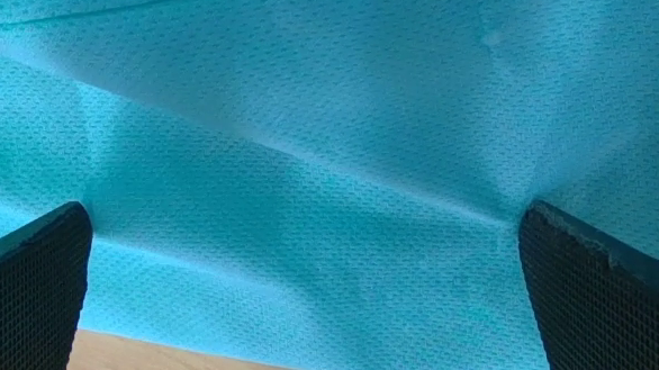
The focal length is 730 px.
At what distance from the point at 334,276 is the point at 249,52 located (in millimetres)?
56

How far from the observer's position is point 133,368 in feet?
0.690

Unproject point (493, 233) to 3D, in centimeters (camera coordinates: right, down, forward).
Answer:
(3.3, 1.0, 15.0)

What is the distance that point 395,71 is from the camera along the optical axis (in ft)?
0.425

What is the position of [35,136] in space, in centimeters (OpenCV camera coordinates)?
(-6.1, -1.0, 14.9)

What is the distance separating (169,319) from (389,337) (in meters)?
0.053

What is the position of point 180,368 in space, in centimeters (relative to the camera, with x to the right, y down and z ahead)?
(-4.2, 5.1, 20.7)

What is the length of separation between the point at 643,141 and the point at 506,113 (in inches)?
1.00

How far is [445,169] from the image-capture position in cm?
14.0

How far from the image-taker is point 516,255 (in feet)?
0.502

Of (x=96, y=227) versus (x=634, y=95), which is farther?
(x=96, y=227)

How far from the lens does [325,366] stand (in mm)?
178

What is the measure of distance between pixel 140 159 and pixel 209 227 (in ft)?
0.068

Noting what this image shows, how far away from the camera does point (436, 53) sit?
12.8 centimetres

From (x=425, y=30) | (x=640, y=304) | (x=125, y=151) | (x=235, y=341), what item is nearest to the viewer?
(x=640, y=304)

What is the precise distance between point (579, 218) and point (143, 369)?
0.130m

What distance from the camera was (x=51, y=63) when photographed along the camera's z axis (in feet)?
0.435

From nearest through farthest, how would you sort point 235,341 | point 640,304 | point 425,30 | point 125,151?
point 640,304 < point 425,30 < point 125,151 < point 235,341

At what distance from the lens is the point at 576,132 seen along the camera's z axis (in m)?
0.133

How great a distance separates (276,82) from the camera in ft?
0.431

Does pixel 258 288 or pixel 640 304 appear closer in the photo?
pixel 640 304

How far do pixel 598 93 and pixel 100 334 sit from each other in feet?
0.477
